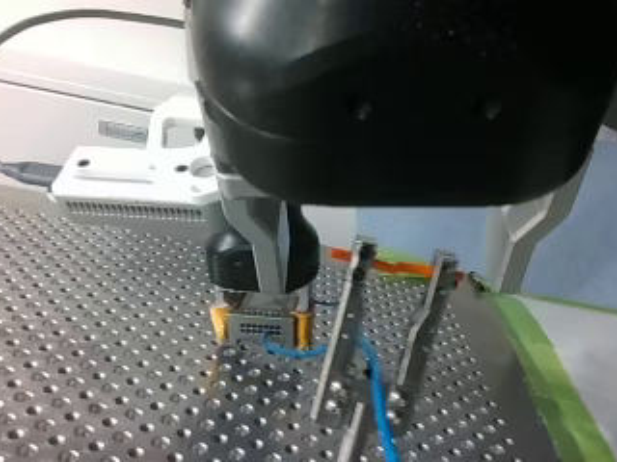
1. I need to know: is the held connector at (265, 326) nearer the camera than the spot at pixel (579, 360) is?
Yes
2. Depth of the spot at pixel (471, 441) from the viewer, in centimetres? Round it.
36 centimetres
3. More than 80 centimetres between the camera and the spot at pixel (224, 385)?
No
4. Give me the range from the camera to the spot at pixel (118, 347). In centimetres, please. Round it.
39 centimetres
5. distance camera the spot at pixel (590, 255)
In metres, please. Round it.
0.76 metres
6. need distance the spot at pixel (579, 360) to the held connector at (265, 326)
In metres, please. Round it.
0.30 metres
